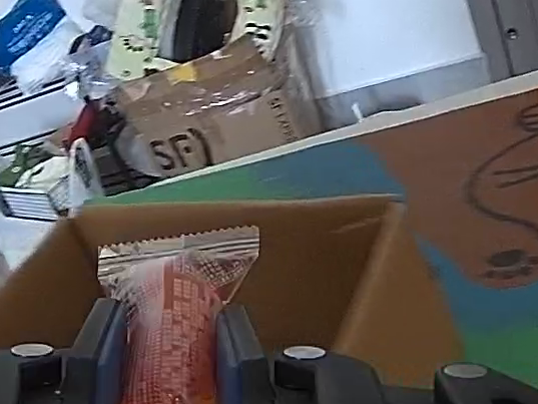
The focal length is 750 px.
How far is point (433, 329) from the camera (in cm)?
23.2
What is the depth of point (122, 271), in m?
0.140
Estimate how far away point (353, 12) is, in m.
1.861
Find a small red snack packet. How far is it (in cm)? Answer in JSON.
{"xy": [171, 286], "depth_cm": 13.6}
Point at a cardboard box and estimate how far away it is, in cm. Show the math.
Location: (226, 105)
Opposite edges: (142, 139), (302, 76)
Size in pixels = sqrt((302 - 142)^2 + (139 - 76)^2) = 172 px
True size ≈ 41.1 cm
Depth = focal length * true size / size in pixels = 750 * 41.1 / 172 = 179.2 cm
